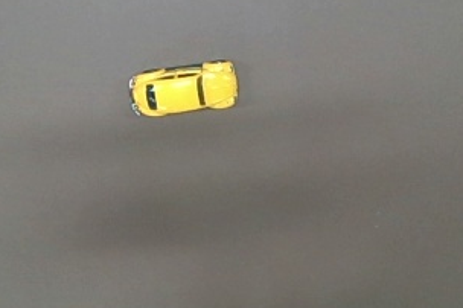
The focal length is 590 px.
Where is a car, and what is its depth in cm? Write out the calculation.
Pixel: (183, 89)
Edges: (132, 95), (238, 82)
Size in pixels = sqrt((238 - 132)^2 + (95 - 82)^2) = 107 px
Actual size ≈ 10.7 cm
Distance = focal length * actual size / size in pixels = 590 * 10.7 / 107 = 59.0 cm
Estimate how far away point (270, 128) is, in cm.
62.8
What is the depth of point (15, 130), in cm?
62.5
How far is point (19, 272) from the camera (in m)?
0.668
